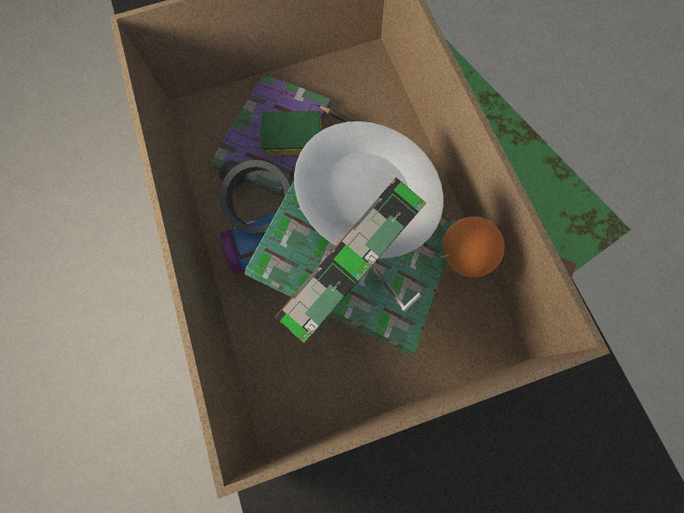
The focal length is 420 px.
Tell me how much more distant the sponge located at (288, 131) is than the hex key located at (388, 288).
0.155 m.
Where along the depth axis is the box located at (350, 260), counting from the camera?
0.443 m.
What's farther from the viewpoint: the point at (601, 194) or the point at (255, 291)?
The point at (601, 194).
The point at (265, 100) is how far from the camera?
0.688 m.
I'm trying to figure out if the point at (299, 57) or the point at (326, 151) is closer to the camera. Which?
The point at (326, 151).
